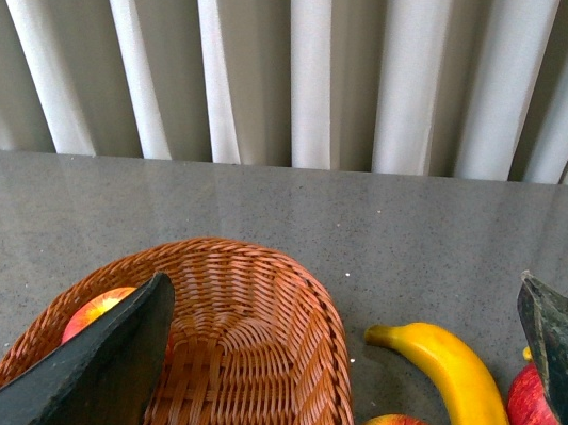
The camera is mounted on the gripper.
How far off is the banana at <453, 378> from the fingertips in each gripper direction in centimetres? The move that takes the tool tip to the banana at <453, 378>, in its own frame, is 10.9 centimeters right, 21.8 centimeters down and 13.8 centimeters forward.
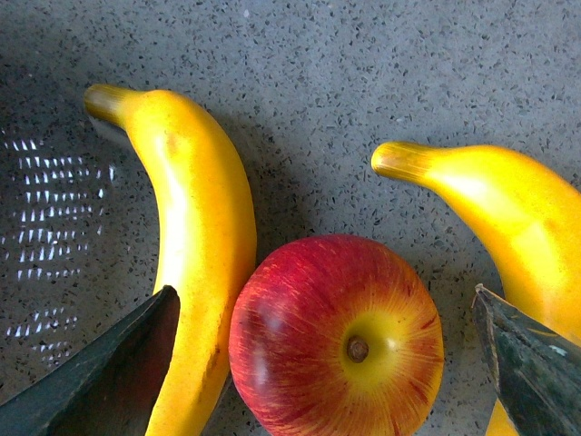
How far off is the apple at <336, 337> from the fingertips in each gripper direction in centimetres? The move that takes the tool tip to the apple at <336, 337>, in its own frame, is 0.4 centimeters right, 1.1 centimeters down and 0.4 centimeters back.
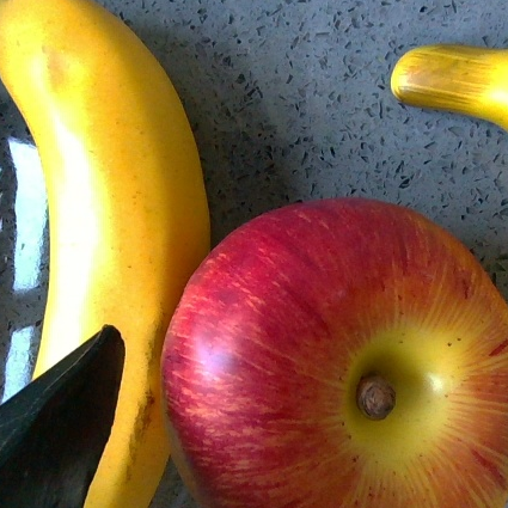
How far off is the apple at <282, 310> from the fingertips in each gripper direction in centimetres? The move that takes the tool tip to the apple at <282, 310>, in its own frame, is 0.7 centimeters left, 2.3 centimeters up and 1.8 centimeters back.
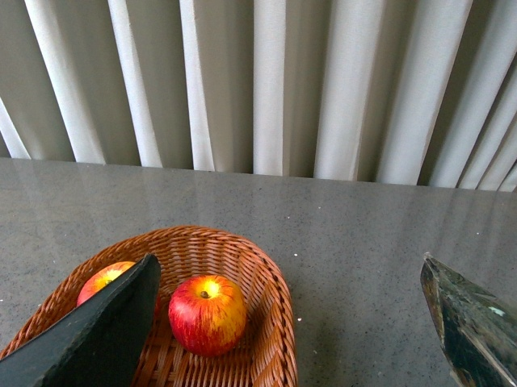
How far off is the apples from the fingertips in each gripper direction in centimetres? The move that takes the tool tip to the apples, in its own frame, is 5.3 centimeters left, 16.2 centimeters down and 11.6 centimeters forward.
